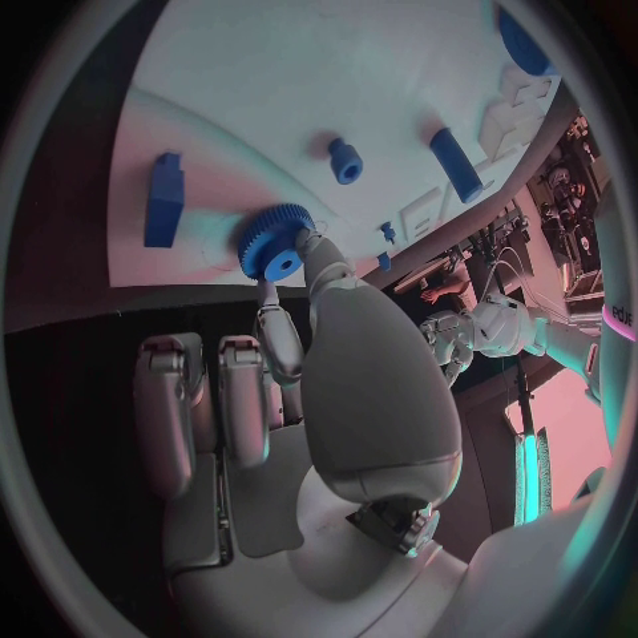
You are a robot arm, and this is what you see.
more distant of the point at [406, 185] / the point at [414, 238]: The point at [414, 238]
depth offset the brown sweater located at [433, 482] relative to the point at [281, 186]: Not in the image
